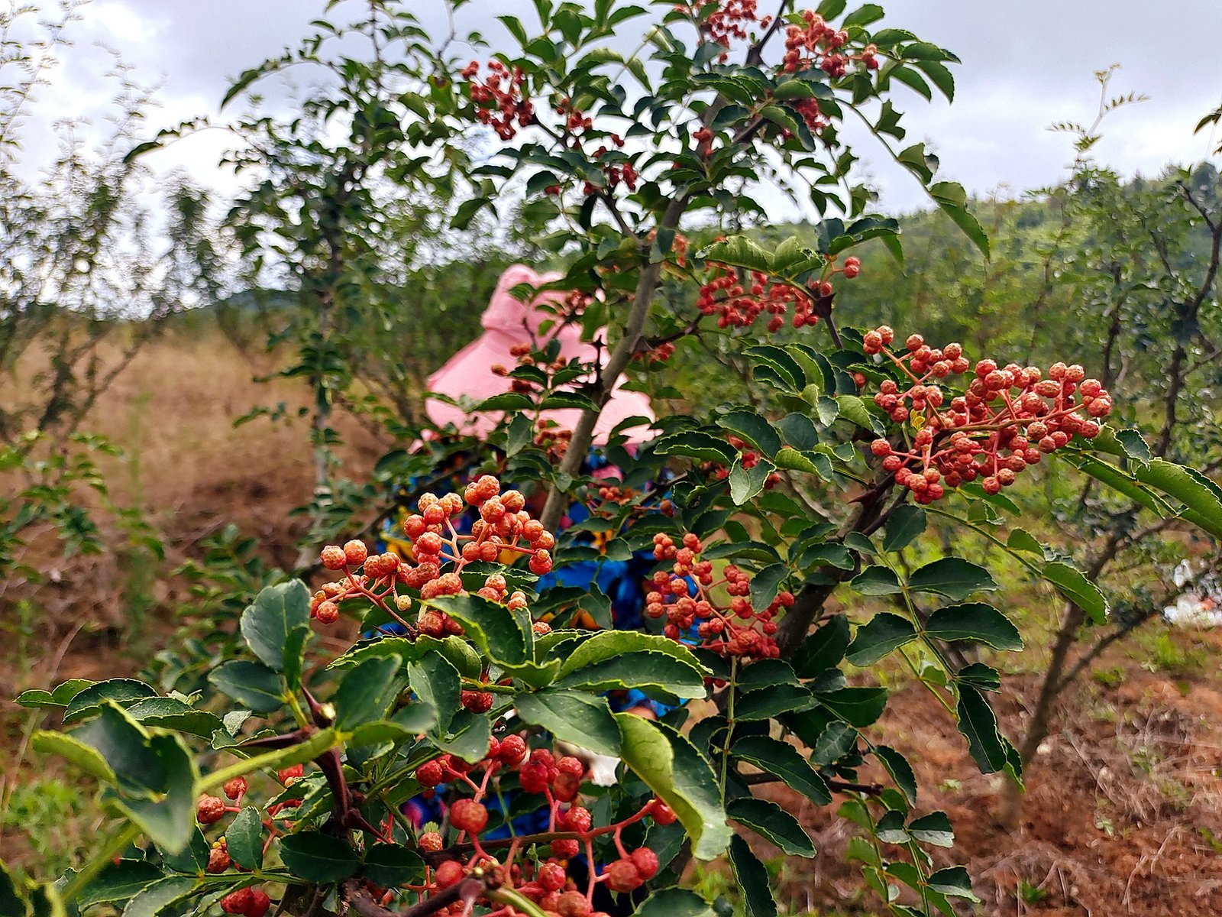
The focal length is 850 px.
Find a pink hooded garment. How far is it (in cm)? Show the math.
Position in the image: (496, 350)
Edges: (464, 348), (648, 403)
Size in pixels = sqrt((648 - 464)**2 + (403 - 348)**2) = 192 px
Real size ~ 33.0 cm
Depth = focal length * real size / size in pixels = 850 * 33.0 / 192 = 146.1 cm
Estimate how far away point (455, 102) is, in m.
0.829
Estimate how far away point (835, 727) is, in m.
0.565
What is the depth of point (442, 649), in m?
0.355
